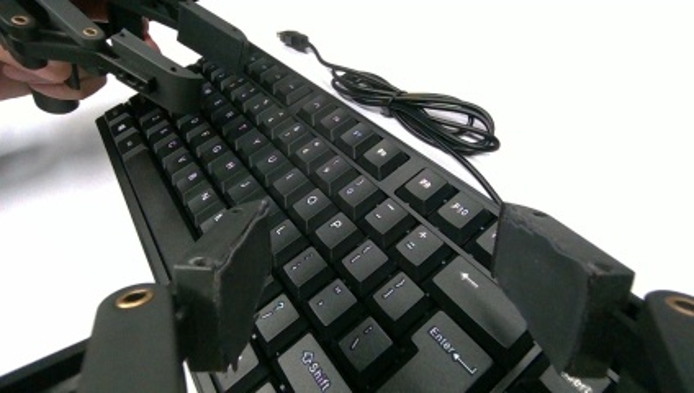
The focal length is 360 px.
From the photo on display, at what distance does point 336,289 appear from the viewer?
130mm

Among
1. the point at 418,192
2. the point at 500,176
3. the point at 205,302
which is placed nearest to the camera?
the point at 205,302

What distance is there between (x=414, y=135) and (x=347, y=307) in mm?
112

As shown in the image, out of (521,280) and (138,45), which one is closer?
(521,280)

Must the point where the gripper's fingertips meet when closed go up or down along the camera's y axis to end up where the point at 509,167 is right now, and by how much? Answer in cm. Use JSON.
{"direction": "up", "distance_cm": 2.0}

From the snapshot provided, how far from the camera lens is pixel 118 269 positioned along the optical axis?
181 millimetres

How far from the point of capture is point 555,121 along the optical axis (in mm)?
184

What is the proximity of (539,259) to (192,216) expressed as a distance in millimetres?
152

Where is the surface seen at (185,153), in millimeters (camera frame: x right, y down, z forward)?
(-92, -25, 203)

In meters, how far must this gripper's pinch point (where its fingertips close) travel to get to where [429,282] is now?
0.033

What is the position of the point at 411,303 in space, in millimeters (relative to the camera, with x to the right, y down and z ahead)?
(22, 36, 120)

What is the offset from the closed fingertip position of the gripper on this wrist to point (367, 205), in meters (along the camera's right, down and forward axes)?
(0.000, -0.003, 0.040)

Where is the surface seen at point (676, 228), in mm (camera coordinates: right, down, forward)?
(126, 12, 134)

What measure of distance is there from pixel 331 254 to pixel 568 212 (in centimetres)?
10.1

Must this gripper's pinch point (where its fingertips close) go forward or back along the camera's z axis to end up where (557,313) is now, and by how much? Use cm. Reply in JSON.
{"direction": "back", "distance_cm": 4.4}

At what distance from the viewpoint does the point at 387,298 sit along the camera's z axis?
0.123 m

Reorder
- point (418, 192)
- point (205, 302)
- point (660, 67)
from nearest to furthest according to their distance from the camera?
1. point (205, 302)
2. point (418, 192)
3. point (660, 67)

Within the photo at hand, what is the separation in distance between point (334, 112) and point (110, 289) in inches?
5.67

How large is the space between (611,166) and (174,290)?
18.0 centimetres

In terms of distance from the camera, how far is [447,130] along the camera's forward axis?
0.193m

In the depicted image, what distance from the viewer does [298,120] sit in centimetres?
20.4

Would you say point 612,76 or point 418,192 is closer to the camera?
point 418,192

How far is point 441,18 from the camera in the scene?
0.913ft

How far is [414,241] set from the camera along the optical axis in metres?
0.134

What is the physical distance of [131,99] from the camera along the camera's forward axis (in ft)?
0.846

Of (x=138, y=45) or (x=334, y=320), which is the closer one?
(x=334, y=320)

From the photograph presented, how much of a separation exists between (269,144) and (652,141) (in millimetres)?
184
